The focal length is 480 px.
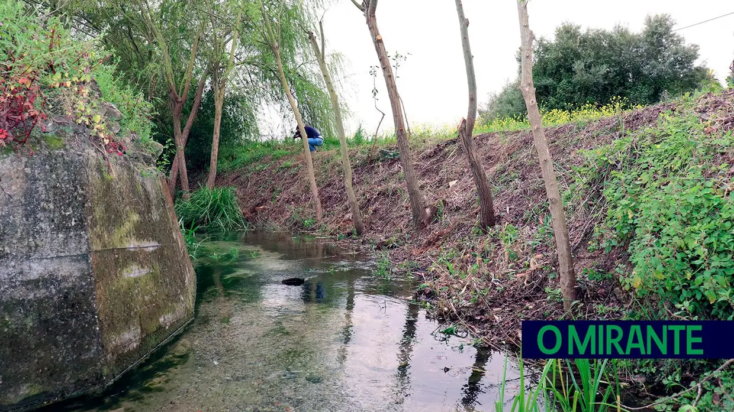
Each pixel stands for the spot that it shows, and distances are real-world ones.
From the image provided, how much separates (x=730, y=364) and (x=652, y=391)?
51 cm

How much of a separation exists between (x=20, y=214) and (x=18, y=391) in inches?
45.0

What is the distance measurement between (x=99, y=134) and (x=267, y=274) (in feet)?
12.1

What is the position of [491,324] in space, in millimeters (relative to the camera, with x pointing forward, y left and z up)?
(4383, -1145, -1088)

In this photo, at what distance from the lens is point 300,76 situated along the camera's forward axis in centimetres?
1535

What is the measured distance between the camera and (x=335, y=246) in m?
9.69

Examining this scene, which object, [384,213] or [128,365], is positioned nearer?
[128,365]

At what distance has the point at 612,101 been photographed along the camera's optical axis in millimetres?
18578

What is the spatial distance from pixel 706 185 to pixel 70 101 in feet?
15.8

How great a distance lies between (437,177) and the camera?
417 inches

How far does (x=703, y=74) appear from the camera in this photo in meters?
19.9

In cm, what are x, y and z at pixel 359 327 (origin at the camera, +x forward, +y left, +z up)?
(464, 7, -119)

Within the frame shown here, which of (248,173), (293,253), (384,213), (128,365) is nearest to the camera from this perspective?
(128,365)

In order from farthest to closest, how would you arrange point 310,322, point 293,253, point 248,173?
point 248,173 > point 293,253 > point 310,322

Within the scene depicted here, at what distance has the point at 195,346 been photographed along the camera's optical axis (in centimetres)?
412

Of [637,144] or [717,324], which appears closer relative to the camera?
[717,324]

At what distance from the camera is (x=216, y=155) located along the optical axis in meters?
15.1

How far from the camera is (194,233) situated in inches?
473

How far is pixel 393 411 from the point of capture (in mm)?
2996

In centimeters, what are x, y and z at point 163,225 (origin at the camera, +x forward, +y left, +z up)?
(487, 208, -20)

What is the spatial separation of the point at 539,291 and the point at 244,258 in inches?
219

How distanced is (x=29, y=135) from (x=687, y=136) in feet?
18.1

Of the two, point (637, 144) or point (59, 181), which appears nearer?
point (59, 181)
